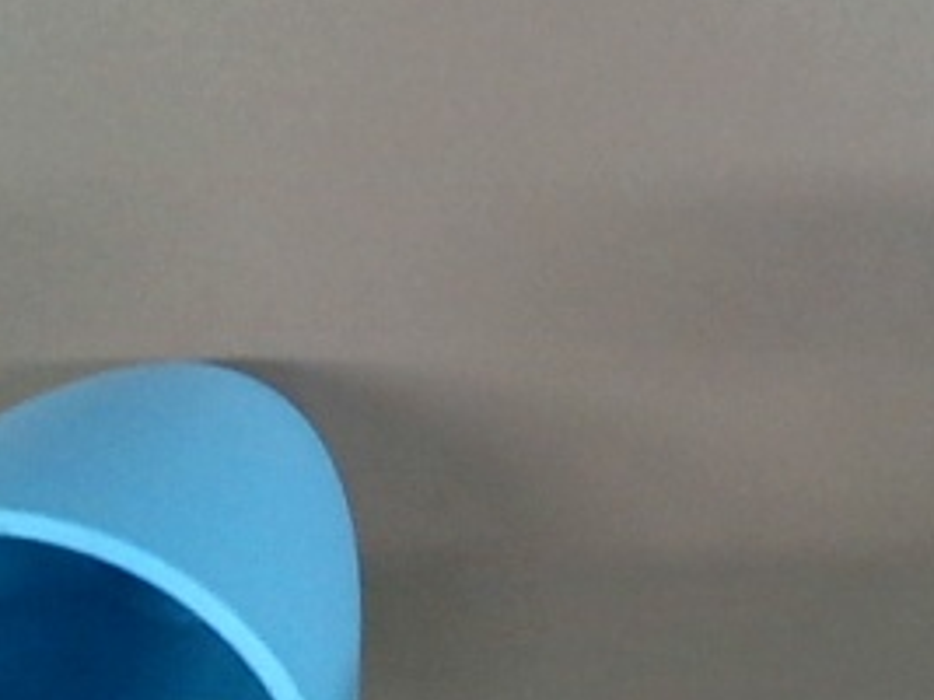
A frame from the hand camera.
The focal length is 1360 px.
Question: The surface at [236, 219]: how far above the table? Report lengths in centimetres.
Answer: approx. 0.0 cm

